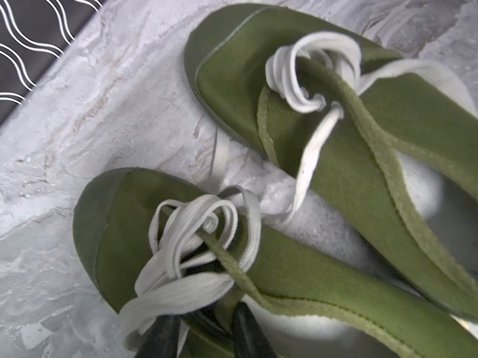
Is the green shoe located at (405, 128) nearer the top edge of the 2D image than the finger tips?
yes
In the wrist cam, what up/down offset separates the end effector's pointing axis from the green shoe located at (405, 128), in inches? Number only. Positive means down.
-2.5
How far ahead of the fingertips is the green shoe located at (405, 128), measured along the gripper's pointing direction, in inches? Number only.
2.1
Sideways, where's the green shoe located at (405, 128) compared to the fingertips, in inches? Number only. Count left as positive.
-4.0
